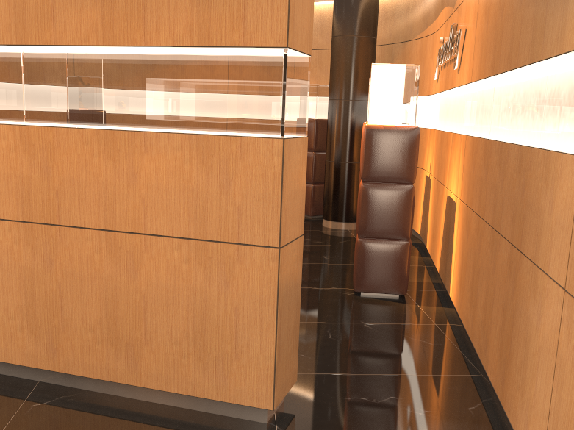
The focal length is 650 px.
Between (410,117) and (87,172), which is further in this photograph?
(410,117)

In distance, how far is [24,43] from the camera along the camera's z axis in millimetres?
3353

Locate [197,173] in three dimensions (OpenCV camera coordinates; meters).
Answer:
(-0.43, -0.20, 3.16)

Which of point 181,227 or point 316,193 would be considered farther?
point 316,193

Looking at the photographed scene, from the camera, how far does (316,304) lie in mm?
5439

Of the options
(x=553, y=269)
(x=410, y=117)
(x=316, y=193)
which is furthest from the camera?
(x=316, y=193)

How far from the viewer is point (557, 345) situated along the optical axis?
2.56 metres

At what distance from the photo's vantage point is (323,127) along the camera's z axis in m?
9.81

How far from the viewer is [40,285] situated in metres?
3.53

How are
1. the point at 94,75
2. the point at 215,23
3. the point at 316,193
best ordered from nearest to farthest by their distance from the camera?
the point at 215,23
the point at 94,75
the point at 316,193

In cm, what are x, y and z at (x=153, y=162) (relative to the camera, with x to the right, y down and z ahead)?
(-66, -26, 323)

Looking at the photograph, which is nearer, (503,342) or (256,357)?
(256,357)

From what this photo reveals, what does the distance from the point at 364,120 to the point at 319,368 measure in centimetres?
543

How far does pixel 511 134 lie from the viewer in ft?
12.0

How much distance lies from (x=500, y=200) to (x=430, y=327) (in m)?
1.53

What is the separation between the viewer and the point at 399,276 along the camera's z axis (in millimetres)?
5676

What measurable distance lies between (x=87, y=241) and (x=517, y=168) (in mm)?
2279

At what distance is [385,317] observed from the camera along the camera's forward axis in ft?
17.0

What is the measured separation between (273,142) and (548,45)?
132cm

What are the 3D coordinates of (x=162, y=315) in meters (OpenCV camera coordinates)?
(-0.64, 0.52, 3.33)

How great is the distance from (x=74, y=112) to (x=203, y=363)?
1.44 meters

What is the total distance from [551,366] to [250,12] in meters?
1.99

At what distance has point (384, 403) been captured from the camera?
3.59m
